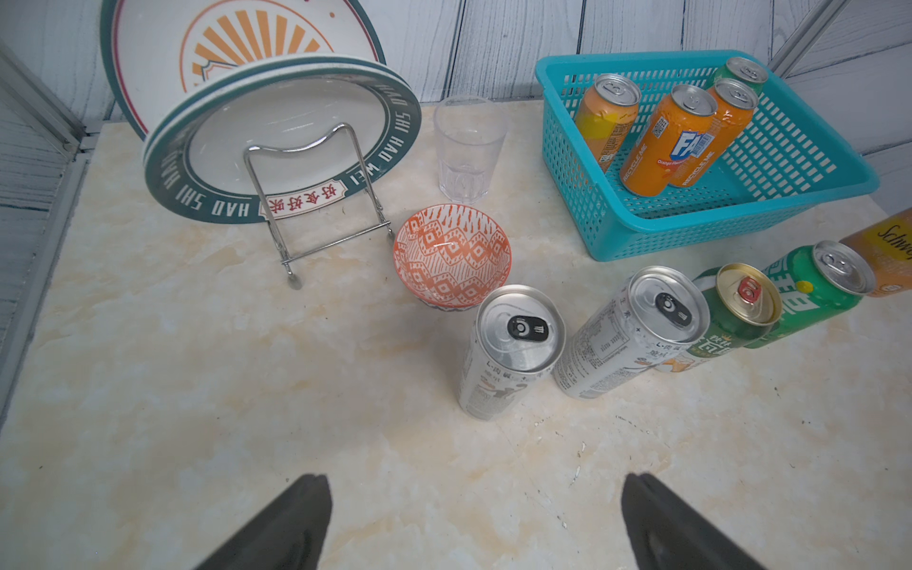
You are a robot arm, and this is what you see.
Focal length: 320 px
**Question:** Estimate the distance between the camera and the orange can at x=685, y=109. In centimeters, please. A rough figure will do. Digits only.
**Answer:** 35

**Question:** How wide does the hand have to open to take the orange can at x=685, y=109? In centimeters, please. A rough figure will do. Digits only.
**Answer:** 6

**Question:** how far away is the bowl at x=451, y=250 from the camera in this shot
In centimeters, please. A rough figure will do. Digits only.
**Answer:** 36

